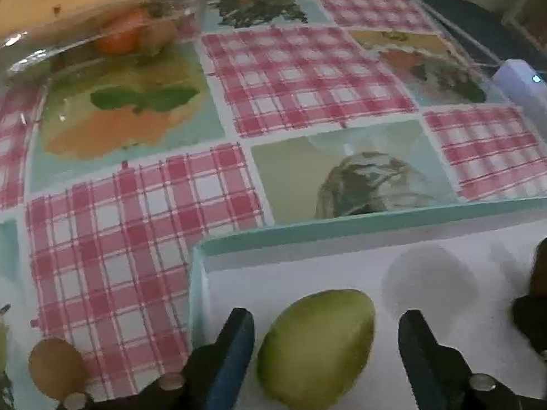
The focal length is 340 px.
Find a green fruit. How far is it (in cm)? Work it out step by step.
Position in the image: (317, 351)
Edge pixels: (275, 319), (361, 373)
Span in the image = √((361 - 275)² + (373 - 319)²) = 102 px
Physical span ≈ 3.2 cm
Distance from the camera = focal length · physical span / span in the image = 340 · 3.2 / 102 = 10.7 cm
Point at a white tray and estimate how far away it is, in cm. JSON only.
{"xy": [295, 234], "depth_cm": 13.9}
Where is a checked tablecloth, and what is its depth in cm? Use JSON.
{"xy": [139, 219], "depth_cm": 14.5}
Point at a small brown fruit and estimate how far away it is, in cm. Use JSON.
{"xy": [55, 367], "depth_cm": 9.4}
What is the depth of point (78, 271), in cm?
12.8
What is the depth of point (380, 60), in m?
0.25
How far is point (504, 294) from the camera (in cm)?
18.0
